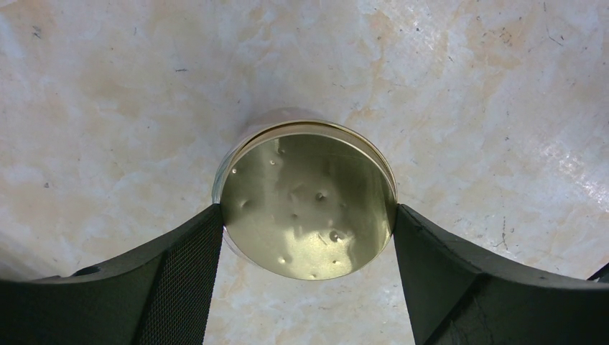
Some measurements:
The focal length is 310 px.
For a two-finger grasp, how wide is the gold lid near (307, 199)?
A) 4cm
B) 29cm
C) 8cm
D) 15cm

C)

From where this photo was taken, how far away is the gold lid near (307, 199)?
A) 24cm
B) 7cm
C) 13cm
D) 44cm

C)

